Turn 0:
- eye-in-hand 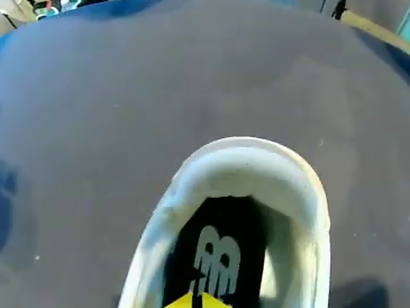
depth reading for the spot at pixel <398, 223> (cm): 15.7
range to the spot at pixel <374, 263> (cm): 14.5
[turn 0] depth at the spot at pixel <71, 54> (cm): 27.9
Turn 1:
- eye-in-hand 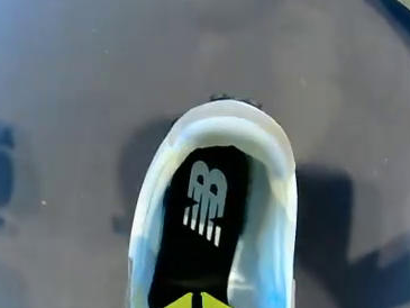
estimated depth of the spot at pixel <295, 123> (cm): 20.2
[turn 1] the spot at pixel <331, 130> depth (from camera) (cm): 20.1
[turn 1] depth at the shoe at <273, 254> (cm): 11.4
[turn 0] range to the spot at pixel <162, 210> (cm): 8.4
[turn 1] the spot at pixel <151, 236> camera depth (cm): 12.0
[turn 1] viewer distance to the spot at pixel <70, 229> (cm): 19.9
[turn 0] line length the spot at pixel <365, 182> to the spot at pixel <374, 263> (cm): 7.1
